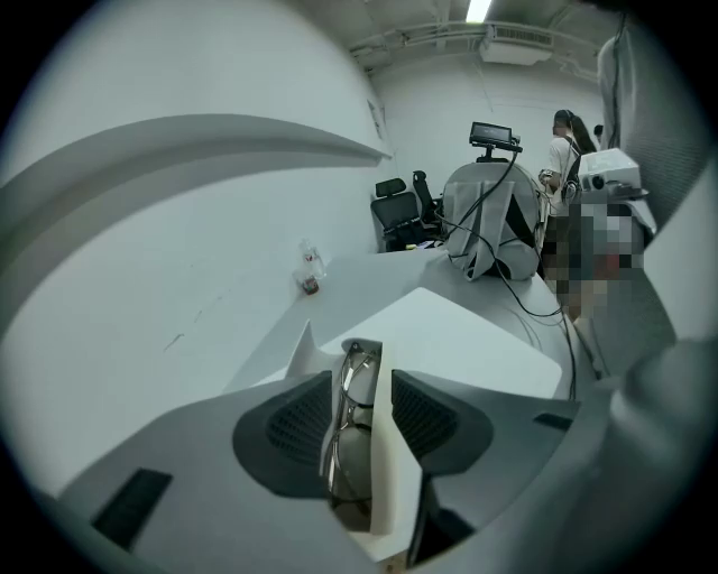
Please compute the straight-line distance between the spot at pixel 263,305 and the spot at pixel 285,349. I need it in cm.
22 centimeters

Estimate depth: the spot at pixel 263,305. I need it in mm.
607 millimeters

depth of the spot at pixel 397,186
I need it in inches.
67 inches

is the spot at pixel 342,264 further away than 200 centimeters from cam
no

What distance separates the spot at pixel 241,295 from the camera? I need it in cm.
53 centimeters

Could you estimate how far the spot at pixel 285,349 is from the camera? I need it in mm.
504 millimeters

